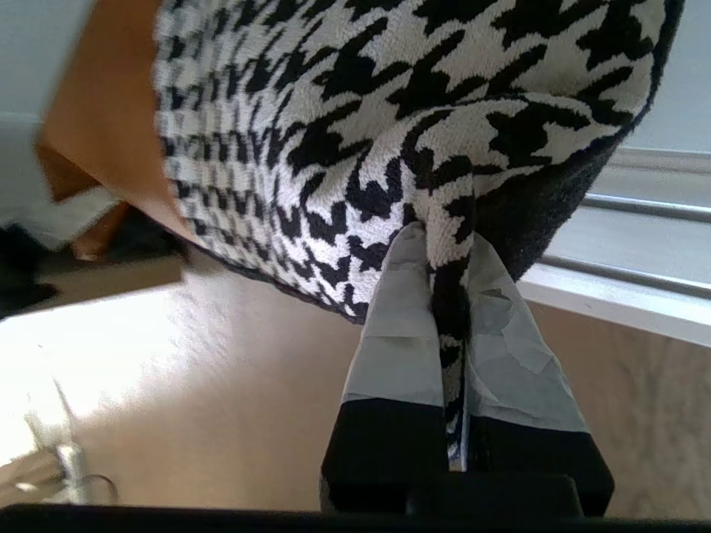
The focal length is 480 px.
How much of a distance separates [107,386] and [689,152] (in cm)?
116.5

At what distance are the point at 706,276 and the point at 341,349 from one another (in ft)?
1.27

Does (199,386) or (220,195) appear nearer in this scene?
(220,195)

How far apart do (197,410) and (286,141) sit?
0.76 metres

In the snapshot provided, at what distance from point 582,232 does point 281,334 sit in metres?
0.43

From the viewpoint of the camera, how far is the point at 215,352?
750 mm

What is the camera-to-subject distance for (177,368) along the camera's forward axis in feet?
2.77

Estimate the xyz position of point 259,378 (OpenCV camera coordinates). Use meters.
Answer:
(-0.133, 0.157, 0.681)

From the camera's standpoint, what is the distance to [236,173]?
0.20 metres

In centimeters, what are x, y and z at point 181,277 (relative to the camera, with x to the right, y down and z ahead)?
(-26.6, 1.8, 76.2)

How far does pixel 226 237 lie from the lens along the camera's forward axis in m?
0.23

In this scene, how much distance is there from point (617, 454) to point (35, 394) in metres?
1.69

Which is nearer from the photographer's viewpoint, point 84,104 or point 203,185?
point 203,185

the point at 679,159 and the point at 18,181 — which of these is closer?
the point at 679,159

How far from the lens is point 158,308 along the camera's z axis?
2.806ft

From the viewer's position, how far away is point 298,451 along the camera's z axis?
65.0 centimetres

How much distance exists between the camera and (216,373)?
758 millimetres

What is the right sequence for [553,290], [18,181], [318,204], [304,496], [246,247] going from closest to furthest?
1. [318,204]
2. [246,247]
3. [553,290]
4. [18,181]
5. [304,496]

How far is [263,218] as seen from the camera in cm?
18.9

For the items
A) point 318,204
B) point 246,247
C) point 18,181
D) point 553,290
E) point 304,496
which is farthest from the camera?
point 304,496

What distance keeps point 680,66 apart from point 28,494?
1683mm

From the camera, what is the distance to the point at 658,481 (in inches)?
13.47

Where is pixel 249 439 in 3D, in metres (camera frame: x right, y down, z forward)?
(-0.156, 0.259, 0.728)
